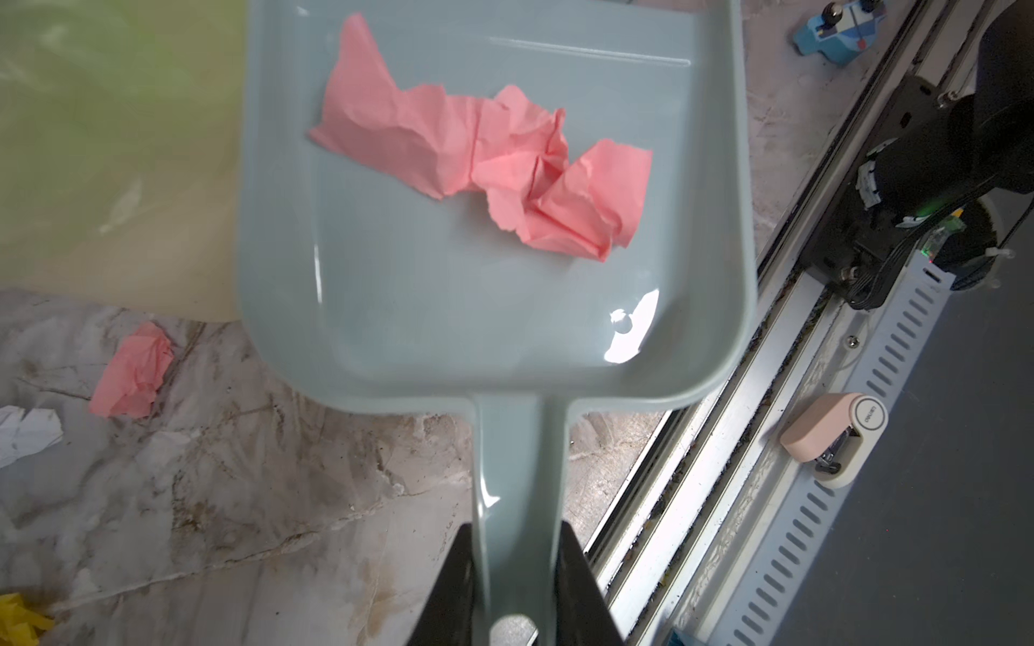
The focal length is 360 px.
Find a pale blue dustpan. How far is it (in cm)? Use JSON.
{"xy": [404, 310], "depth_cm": 10.0}
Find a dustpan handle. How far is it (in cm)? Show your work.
Pixel: (522, 422)
Opposite edges: (474, 519), (560, 522)
Size in pixels = sqrt((560 - 474)^2 + (522 - 519)^2) = 86 px
Physical size ≈ 1.9 cm
Depth = focal length * physical size / size in pixels = 360 * 1.9 / 86 = 8.0 cm
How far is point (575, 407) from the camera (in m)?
0.08
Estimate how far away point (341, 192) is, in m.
0.10
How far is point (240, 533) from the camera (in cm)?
26.4
